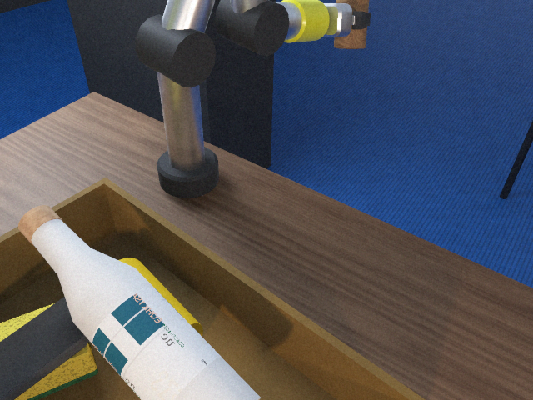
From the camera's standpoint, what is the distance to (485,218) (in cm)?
186.8

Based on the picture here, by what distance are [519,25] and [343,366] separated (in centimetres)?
352.9

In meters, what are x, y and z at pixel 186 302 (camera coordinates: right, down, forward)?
(-0.083, 0.106, 0.512)

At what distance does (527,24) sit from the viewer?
3.281m

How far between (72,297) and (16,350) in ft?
0.287

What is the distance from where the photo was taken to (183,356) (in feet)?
1.116

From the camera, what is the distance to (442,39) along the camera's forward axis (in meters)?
3.078

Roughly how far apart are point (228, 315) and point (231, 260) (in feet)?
0.255

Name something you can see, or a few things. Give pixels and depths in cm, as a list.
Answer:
- bottle (132, 320): 34.8 cm

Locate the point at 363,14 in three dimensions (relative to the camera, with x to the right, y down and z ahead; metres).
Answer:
(0.135, -0.257, 0.687)

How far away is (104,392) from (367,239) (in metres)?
0.328

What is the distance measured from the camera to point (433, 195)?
1964mm

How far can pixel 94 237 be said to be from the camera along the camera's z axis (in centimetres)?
56.8

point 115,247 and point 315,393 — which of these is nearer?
point 315,393

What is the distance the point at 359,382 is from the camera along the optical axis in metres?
0.398

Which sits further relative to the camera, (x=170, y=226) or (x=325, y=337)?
(x=170, y=226)

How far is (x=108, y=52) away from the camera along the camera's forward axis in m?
1.700

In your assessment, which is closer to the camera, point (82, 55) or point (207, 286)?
point (207, 286)
